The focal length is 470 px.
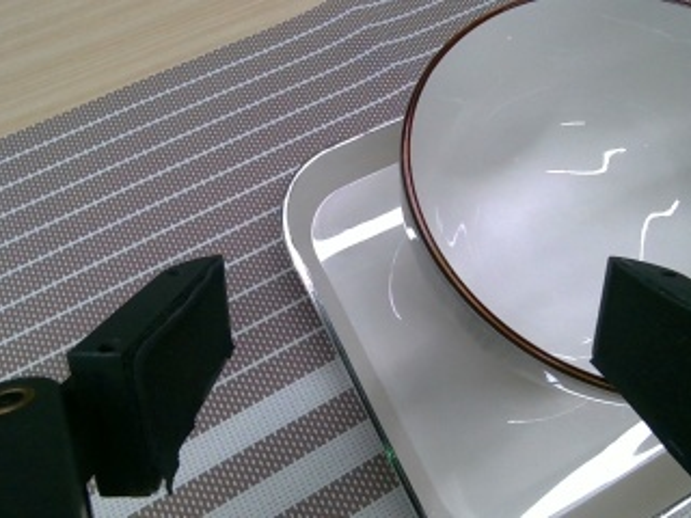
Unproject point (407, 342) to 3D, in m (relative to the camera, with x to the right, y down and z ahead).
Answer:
(0.022, 0.029, 0.163)

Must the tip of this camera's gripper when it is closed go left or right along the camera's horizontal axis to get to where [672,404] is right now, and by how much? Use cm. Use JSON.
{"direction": "right", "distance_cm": 3.7}

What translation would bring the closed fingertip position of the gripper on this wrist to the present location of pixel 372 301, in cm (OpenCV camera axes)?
(-0.6, 0.8, 5.6)

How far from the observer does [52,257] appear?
18.4 centimetres

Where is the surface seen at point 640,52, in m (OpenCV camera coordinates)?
(0.091, -0.064, 0.139)

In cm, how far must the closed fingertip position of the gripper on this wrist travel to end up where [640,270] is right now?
4.9

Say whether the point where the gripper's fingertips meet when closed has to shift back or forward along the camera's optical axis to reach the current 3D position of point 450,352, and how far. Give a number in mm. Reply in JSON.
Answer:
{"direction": "forward", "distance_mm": 48}

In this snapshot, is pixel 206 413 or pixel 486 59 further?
pixel 206 413

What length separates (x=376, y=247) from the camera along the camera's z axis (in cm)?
17.6

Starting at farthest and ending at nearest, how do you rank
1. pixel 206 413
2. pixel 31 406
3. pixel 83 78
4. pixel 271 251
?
1. pixel 83 78
2. pixel 271 251
3. pixel 206 413
4. pixel 31 406

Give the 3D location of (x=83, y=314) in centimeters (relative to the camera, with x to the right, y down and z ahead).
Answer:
(-9.5, 2.0, 17.5)

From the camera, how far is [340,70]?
0.693 feet

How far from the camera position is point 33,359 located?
0.170 meters

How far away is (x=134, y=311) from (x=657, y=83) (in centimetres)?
16.0

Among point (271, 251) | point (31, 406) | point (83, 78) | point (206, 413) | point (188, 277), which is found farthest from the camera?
point (83, 78)

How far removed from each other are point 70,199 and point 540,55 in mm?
183

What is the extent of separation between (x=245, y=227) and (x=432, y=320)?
80mm

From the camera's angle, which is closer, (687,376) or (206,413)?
(687,376)

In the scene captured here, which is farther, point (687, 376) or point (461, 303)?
point (461, 303)

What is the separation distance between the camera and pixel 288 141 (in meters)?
0.198

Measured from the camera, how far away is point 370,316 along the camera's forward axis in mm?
167

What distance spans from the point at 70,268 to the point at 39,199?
35 millimetres

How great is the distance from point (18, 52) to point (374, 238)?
19.1cm

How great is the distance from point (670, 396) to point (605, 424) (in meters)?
0.090

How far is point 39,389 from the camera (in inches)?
2.66

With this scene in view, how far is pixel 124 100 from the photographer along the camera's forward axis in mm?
211

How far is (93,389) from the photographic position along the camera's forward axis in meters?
0.069
